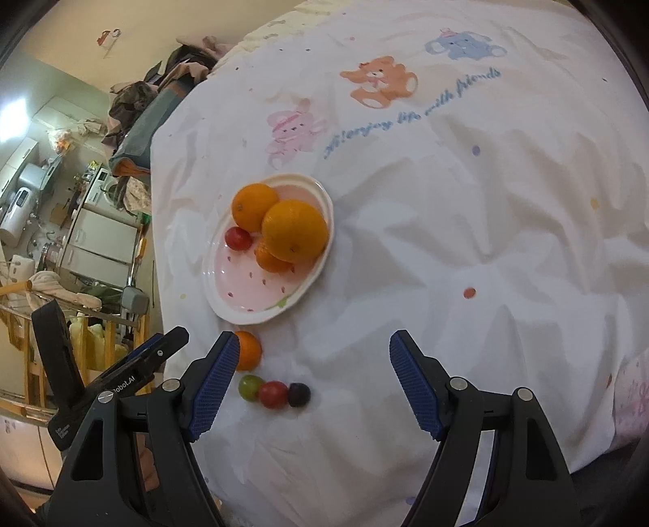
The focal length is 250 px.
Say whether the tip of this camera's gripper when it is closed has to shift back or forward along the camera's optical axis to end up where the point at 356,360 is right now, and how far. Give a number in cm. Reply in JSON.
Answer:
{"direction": "forward", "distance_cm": 6.6}

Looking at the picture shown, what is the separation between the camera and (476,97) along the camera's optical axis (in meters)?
0.182

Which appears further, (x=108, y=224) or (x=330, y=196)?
(x=108, y=224)

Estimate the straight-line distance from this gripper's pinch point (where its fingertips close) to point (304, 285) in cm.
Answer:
11.0

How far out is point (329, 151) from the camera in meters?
0.283

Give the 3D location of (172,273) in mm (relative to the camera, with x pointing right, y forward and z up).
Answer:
(-240, 375, -6)

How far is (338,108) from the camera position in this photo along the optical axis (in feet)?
0.961

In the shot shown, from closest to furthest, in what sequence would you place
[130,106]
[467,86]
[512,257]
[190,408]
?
[190,408] < [512,257] < [467,86] < [130,106]

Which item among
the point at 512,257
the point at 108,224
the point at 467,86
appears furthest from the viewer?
the point at 108,224

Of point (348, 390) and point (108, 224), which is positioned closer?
point (348, 390)

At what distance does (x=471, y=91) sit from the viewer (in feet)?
0.613

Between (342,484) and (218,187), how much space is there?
0.452 m

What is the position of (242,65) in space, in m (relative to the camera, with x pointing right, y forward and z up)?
(-0.217, 0.543, 0.618)

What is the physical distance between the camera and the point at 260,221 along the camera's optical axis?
0.291 metres

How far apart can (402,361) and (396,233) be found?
13.2 centimetres

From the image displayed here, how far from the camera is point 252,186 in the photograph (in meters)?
0.293

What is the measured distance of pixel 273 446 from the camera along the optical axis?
20.1cm

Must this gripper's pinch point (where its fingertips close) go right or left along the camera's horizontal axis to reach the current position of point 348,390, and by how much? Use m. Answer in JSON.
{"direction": "right", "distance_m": 0.027}

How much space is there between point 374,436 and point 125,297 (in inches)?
84.00

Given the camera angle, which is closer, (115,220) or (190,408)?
(190,408)

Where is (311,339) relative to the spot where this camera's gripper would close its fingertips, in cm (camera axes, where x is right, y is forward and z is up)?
(-0.4, 10.3, -3.0)

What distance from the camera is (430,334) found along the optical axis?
0.164m

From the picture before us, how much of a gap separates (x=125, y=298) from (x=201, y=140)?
5.714ft

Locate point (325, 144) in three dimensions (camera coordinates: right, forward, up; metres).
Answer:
(0.014, 0.295, 0.162)

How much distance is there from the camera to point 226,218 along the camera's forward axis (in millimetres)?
343

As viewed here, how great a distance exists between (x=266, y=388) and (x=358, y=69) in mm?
458

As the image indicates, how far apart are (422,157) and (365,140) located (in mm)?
71
